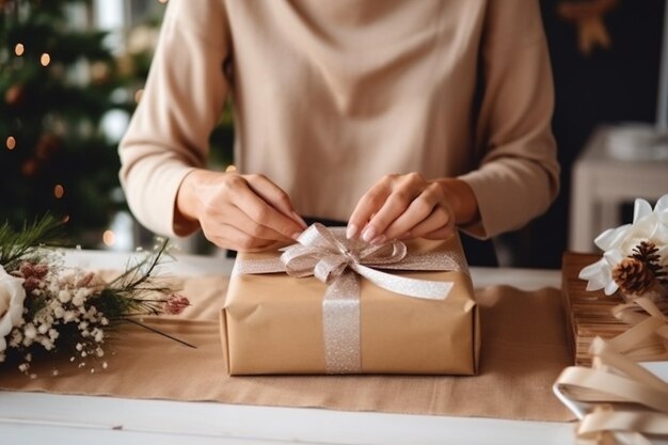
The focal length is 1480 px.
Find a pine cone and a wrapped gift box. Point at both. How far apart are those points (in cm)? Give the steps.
Pine cone: at (633, 275), depth ≈ 158.0 cm
Wrapped gift box: at (384, 321), depth ≈ 153.3 cm
Difference across the image ≈ 27.1 cm
Depth difference = 158.0 - 153.3 = 4.7 cm
Total distance = sqrt(difference across the image^2 + depth difference^2) = sqrt(27.1^2 + 4.7^2) = 27.5 cm
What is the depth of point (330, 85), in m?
2.031
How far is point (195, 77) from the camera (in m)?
2.019
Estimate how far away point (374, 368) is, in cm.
154.3
